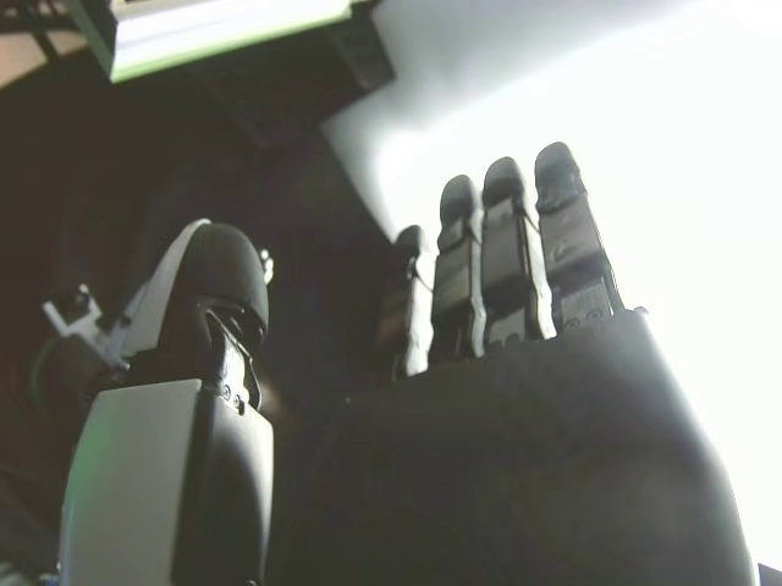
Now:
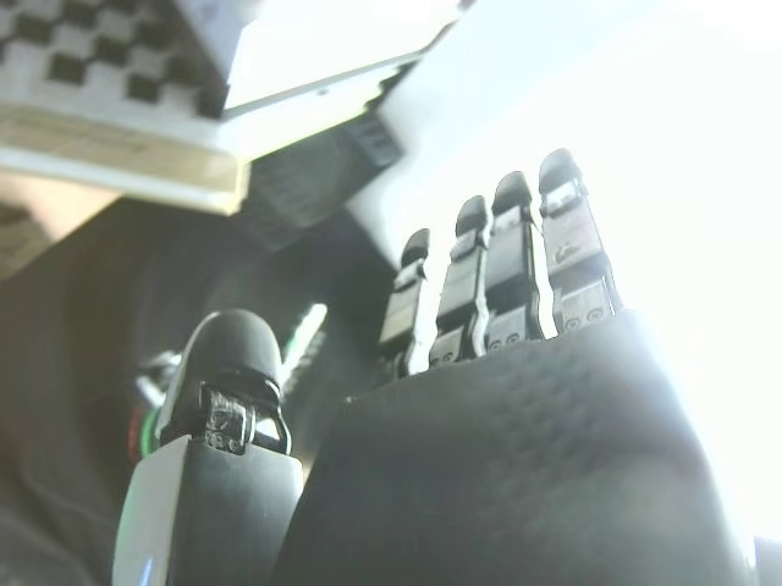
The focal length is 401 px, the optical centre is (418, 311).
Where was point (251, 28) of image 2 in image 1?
out of view
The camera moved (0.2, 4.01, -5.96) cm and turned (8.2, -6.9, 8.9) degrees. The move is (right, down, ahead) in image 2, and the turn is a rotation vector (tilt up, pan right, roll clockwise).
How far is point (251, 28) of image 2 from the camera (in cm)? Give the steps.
Match in image 1: out of view, so can't triangulate
Depth by eye ~ 16.1 cm
